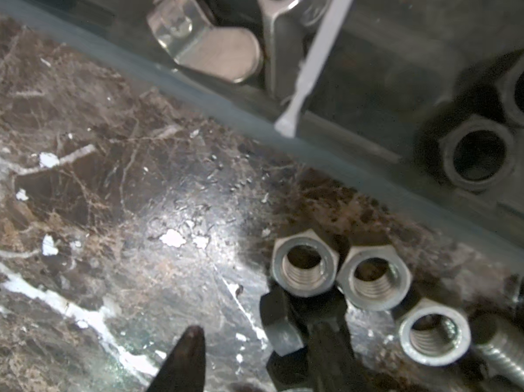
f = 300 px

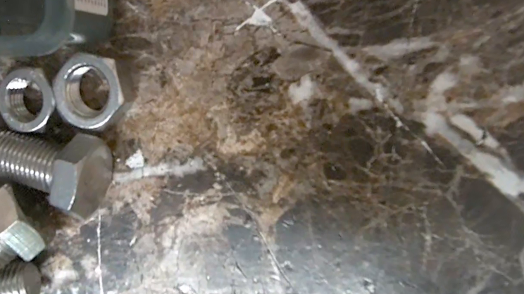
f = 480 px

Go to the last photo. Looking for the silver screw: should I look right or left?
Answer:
Left
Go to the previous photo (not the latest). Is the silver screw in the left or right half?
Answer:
Right
